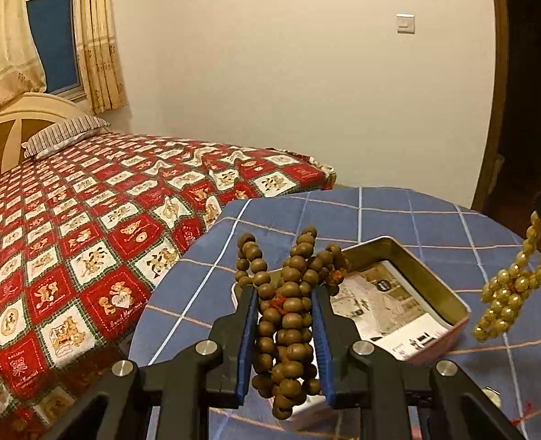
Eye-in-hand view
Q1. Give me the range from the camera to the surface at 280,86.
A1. 1562 millimetres

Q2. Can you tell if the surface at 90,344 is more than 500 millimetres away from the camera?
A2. no

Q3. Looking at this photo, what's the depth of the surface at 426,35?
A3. 929 millimetres

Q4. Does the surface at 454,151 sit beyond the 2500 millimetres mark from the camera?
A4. no

